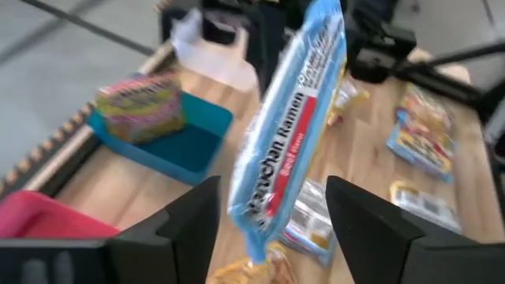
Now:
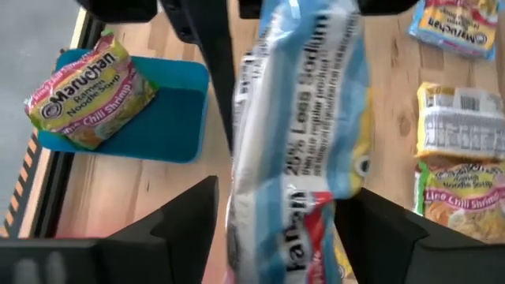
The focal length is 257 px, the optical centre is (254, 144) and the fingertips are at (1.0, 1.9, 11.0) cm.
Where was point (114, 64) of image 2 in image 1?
[171, 89]
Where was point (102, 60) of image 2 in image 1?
[165, 82]
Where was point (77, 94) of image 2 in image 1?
[137, 97]
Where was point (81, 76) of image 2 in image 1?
[146, 87]
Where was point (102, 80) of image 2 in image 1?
[157, 96]
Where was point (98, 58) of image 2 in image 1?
[163, 80]
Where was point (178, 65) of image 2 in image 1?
[211, 108]
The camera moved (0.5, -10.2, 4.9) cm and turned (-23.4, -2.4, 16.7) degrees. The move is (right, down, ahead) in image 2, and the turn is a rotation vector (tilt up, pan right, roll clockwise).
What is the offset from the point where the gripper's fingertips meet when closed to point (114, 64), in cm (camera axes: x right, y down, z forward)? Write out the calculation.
Same point in image 1: (171, 89)
Lens distortion: small
Corrected for the turn = (171, 89) rotated by (23.4, 2.4, -16.7) degrees = (139, -3)
Parallax in y = -3 − 64 = -67 px
Pixels from centre = -3 − 144 = -147 px
Depth = (focal length × move down − pixels from centre × move ahead) / parallax = (257 × (-10.2) − (-147) × 4.9) / (-67) = (-2621.4 − (-720.3)) / (-67) = -1901.1 / (-67) = 28.4 cm
Right of the camera = (x − centre x) × depth / focal length = (114 − 254) × 28.4 / 257 = -15.5 cm
Down from the camera = (y − centre y) × depth / focal length = (64 − 144) × 28.4 / 257 = -8.8 cm
Offset = (right, down, depth) − fingertips = (-15.5, -8.8, 28.4) − (1.0, 1.9, 11.0) = (-16.5, -10.7, 17.4) cm
Between the fingers? no
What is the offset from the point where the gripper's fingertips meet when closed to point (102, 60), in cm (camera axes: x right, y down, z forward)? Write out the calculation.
Same point in image 1: (165, 82)
Lens distortion: small
Corrected for the turn = (165, 82) rotated by (23.4, 2.4, -16.7) degrees = (129, -10)
Parallax in y = -10 − 60 = -70 px
Pixels from centre = -10 − 144 = -154 px
Depth = (focal length × move down − pixels from centre × move ahead) / parallax = (257 × (-10.2) − (-154) × 4.9) / (-70) = (-2621.4 − (-754.6)) / (-70) = -1866.8 / (-70) = 26.7 cm
Right of the camera ≈ -16.0 cm
Down from the camera ≈ -8.8 cm
Offset = (right, down, depth) − fingertips = (-16.0, -8.8, 26.7) − (1.0, 1.9, 11.0) = (-17.0, -10.7, 15.7) cm
Between the fingers? no
